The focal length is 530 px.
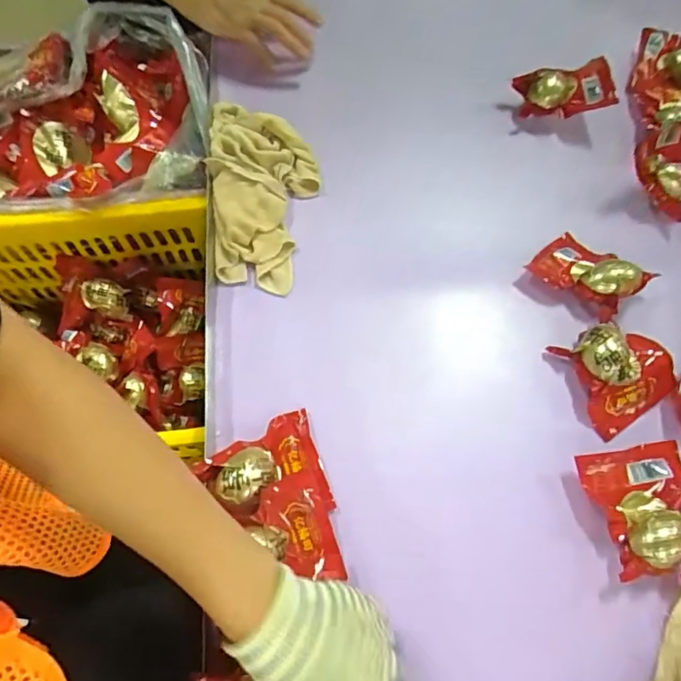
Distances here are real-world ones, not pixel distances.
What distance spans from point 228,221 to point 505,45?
35.16 inches

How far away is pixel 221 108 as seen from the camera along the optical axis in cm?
63.4

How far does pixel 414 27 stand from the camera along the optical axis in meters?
1.09

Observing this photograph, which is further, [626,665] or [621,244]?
[621,244]

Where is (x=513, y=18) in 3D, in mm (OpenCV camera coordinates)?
(345, -643, 1064)

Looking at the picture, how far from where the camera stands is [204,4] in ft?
2.15

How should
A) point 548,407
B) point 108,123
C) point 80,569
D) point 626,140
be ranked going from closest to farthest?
point 80,569 → point 548,407 → point 626,140 → point 108,123

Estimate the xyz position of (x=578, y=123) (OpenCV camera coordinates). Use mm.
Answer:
(289, -263, 647)

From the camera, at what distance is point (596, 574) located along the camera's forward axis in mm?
462

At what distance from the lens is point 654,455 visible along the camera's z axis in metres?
0.48

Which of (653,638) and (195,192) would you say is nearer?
(653,638)

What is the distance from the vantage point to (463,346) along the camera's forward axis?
552 mm

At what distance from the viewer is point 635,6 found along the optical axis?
1018mm

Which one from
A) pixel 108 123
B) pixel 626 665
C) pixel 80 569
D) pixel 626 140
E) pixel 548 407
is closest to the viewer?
pixel 80 569

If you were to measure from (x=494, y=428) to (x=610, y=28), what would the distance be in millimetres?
976

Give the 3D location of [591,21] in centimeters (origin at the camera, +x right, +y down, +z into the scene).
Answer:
(49.6, -63.1, 105.4)

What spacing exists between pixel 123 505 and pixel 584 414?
413mm

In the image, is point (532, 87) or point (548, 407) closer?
point (548, 407)

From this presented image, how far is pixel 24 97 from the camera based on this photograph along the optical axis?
65.9 cm

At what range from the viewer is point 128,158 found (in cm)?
63.8

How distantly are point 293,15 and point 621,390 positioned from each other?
1.825 feet

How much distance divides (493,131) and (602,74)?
13.6cm

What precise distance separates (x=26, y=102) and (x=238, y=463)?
0.55 m
